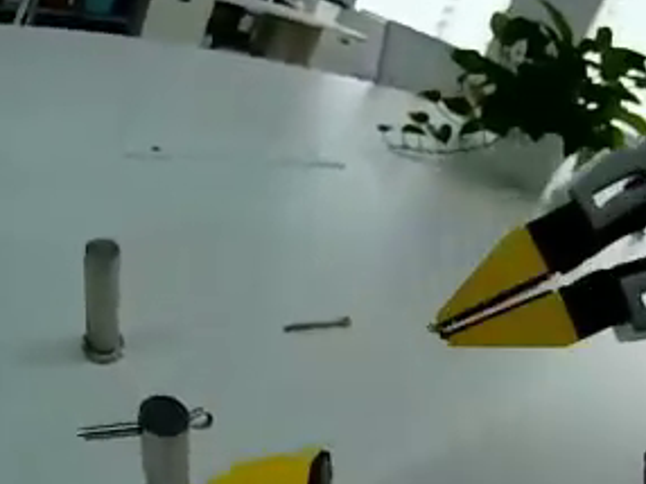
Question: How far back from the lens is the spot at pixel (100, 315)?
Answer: 9.1 inches

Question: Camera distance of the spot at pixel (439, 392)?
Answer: 11.9 inches

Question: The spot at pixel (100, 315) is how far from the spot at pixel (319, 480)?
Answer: 7.1 inches

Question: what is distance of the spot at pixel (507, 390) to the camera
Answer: 12.6 inches

